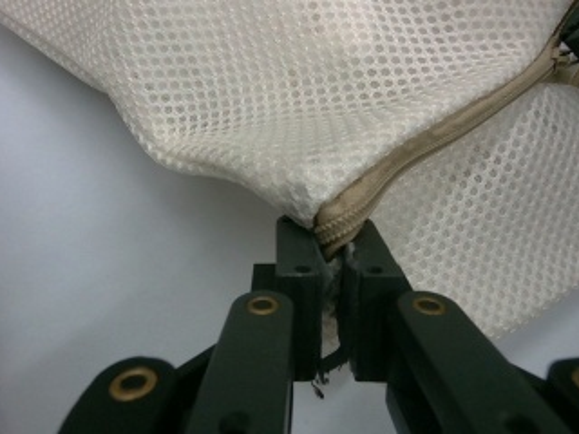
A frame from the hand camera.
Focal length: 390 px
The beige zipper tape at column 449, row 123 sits 0.109 m from the camera.
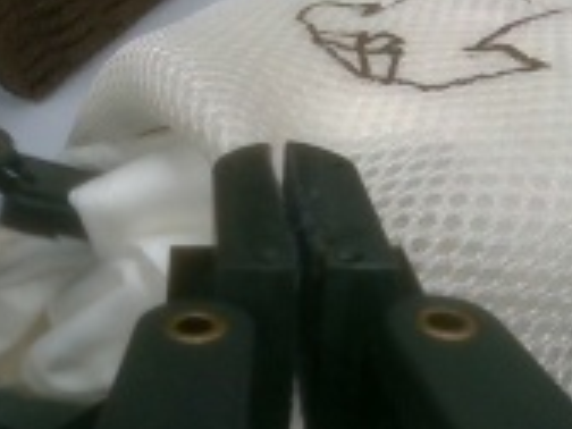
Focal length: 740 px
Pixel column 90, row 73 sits 0.310 m from the camera.
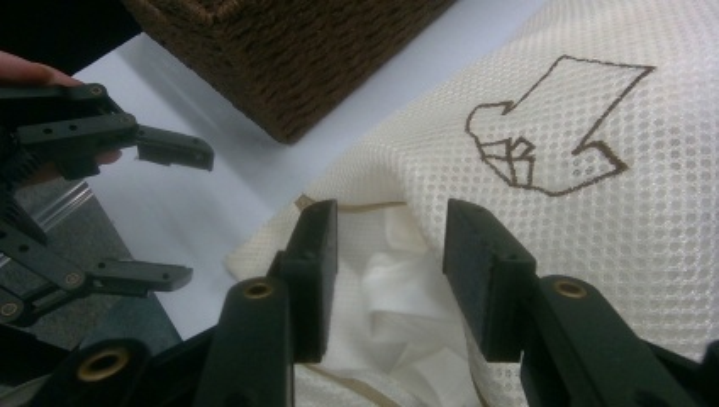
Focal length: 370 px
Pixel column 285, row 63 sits 0.242 m from the camera.
